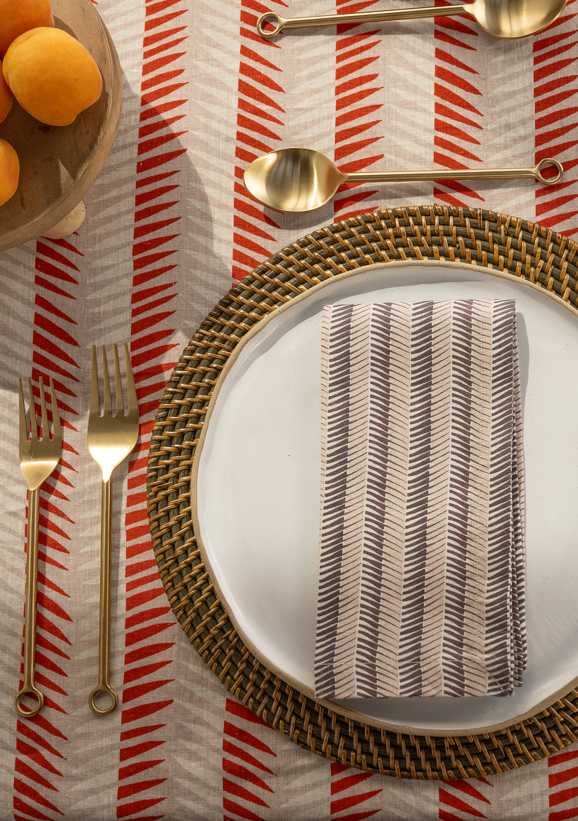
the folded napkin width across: 4 in
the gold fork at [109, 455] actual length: 9 in
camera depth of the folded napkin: 21 in
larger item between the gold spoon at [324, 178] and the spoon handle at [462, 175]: the gold spoon
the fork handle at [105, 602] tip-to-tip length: 5 in
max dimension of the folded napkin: 8 in
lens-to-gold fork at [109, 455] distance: 23 in
